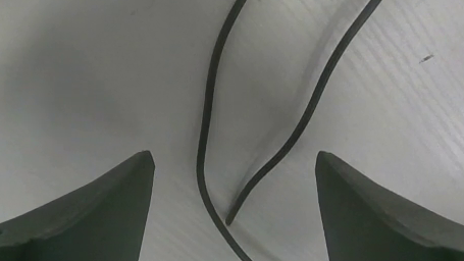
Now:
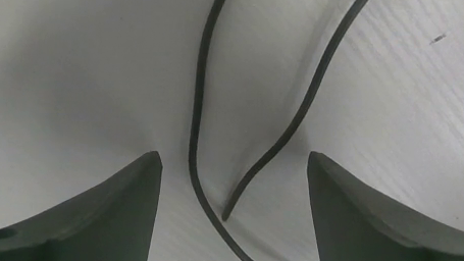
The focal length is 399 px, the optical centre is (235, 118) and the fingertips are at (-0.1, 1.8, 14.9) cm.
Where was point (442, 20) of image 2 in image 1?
[430, 42]
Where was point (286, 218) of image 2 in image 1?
[286, 223]
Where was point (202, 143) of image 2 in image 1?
[210, 148]
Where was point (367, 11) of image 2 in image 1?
[363, 33]
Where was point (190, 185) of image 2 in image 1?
[196, 188]
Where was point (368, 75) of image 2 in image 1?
[363, 90]
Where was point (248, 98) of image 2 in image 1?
[254, 108]
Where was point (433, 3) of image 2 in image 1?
[422, 26]
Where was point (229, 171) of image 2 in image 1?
[233, 177]
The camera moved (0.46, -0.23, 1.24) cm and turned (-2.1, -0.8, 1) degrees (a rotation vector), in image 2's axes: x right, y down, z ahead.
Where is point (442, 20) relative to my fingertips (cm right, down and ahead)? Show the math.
Same point in image 1: (430, 42)
Lens distortion: small
With the camera's turn undone = (430, 42) rotated by (2.1, 0.8, -1) degrees = (437, 23)
Disparity in x = 437 − 442 = -5 px, too small to triangulate
Estimated depth ≈ 13.7 cm
Right of the camera = (x − centre x) × depth / focal length = (442 − 235) × 13.7 / 399 = 7.1 cm
Down from the camera = (y − centre y) × depth / focal length = (20 − 118) × 13.7 / 399 = -3.4 cm
Offset = (right, down, depth) − fingertips = (7.1, -3.4, 13.7) − (-0.1, 1.8, 14.9) = (7.2, -5.2, -1.2) cm
Is that point where the fingertips would close? no
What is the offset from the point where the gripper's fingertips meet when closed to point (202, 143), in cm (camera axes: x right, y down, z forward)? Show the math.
Same point in image 1: (210, 148)
Lens distortion: small
With the camera's turn undone = (210, 148) rotated by (2.1, 0.8, -1) degrees = (216, 134)
Disparity in x = 216 − 202 = 14 px
Pixels from centre = 216 − 235 = -19 px
Depth = (focal length × move right − pixels from centre × move ahead) / disparity = (399 × 0.46 − (-19) × 1.24) / 14 = (183.54 − (-23.56)) / 14 = 207.1 / 14 = 14.8 cm
Right of the camera = (x − centre x) × depth / focal length = (202 − 235) × 14.8 / 399 = -1.2 cm
Down from the camera = (y − centre y) × depth / focal length = (143 − 118) × 14.8 / 399 = 0.9 cm
Offset = (right, down, depth) − fingertips = (-1.2, 0.9, 14.8) − (-0.1, 1.8, 14.9) = (-1.1, -0.9, -0.1) cm
Is that point where the fingertips would close? maybe
